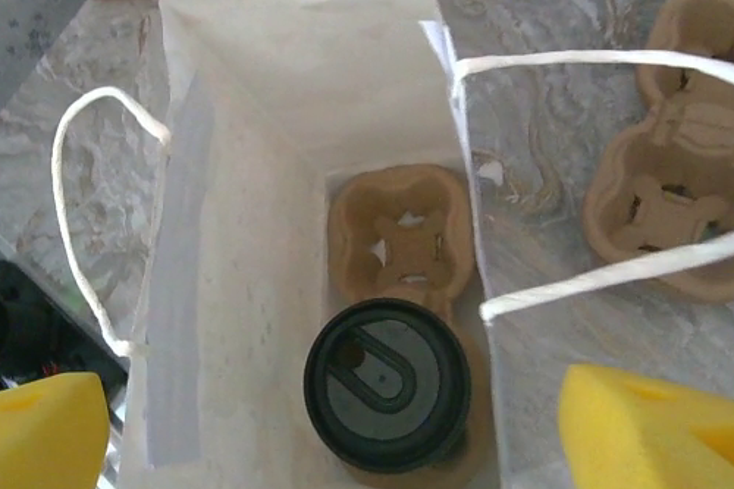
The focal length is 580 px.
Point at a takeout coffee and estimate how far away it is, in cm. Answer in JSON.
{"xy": [385, 386], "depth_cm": 29.3}
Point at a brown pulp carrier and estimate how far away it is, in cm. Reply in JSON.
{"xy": [401, 231], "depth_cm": 45.1}
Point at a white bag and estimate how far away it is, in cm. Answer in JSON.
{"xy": [237, 269], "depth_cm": 28.7}
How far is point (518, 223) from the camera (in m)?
0.429
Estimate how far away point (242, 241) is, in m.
0.297
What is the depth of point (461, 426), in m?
0.283
